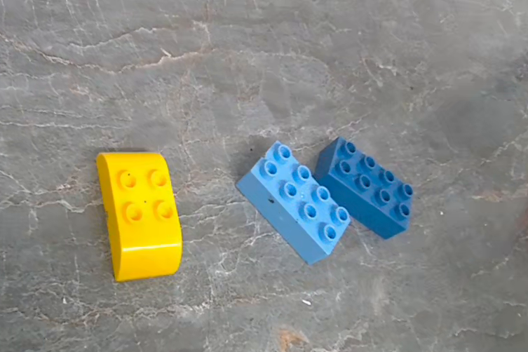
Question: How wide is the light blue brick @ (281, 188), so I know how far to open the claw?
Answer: Maybe 0.035 m.

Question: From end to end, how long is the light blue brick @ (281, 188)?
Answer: Probably 0.062 m.

